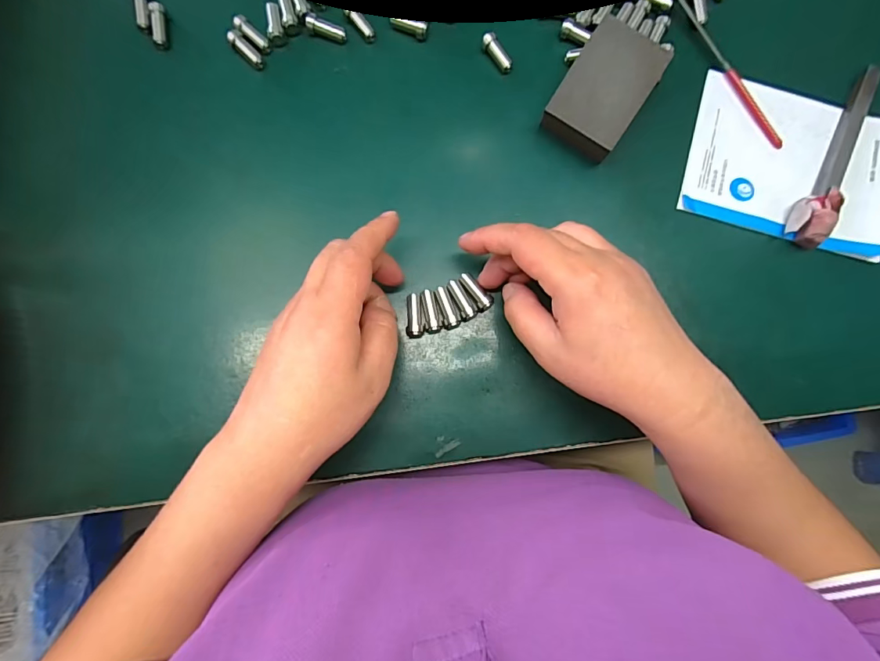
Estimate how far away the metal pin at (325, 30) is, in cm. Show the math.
Edge pixels: (304, 20), (347, 40)
True span ~ 3.2 cm
Apparent span = sqrt((347 - 304)**2 + (40 - 20)**2) = 47 px
Focal length ~ 440 px
Depth = focal length * true span / apparent span = 440 * 3.2 / 47 = 30.0 cm
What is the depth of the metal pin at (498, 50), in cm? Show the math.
Edge pixels: (484, 34), (509, 72)
True span ~ 3.1 cm
Apparent span = sqrt((509 - 484)**2 + (72 - 34)**2) = 45 px
Depth = focal length * true span / apparent span = 440 * 3.1 / 45 = 30.3 cm
